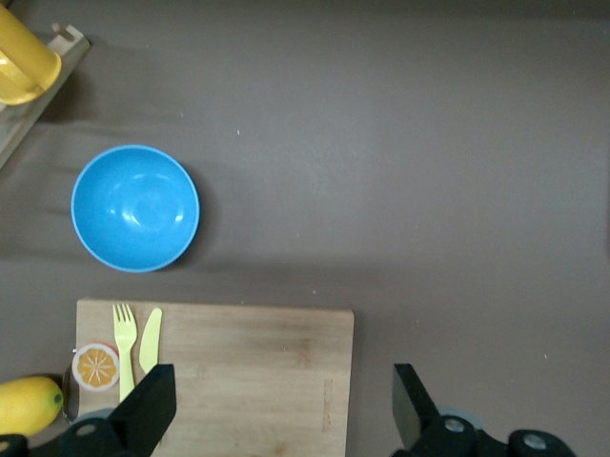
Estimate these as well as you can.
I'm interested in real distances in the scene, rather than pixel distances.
measured distance point x=379, y=25 to point x=290, y=151: 19 centimeters
camera depth of point x=558, y=151: 45 centimeters
range to point x=213, y=406: 44 centimeters
distance camera to point x=148, y=384: 13 centimeters
3D distance between point x=213, y=406 and point x=148, y=384: 35 centimeters
lens-to-point x=344, y=238 distance: 45 centimeters
